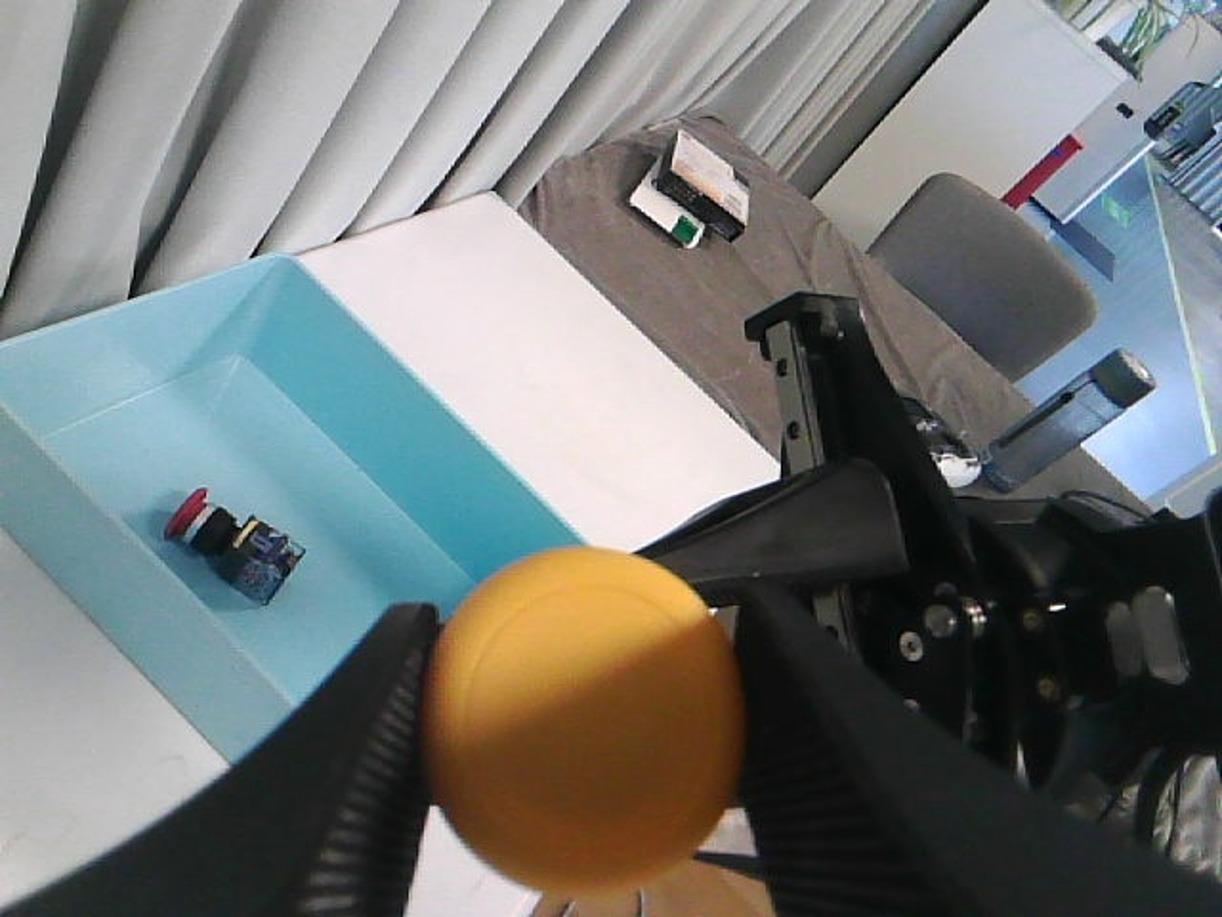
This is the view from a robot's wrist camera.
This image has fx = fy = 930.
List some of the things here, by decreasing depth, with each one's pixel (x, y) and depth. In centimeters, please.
1. gray chair: [961, 251]; 177.2 cm
2. light blue box: [249, 383]; 69.2 cm
3. small dark bottle: [252, 556]; 56.6 cm
4. gray curtain: [146, 144]; 51.1 cm

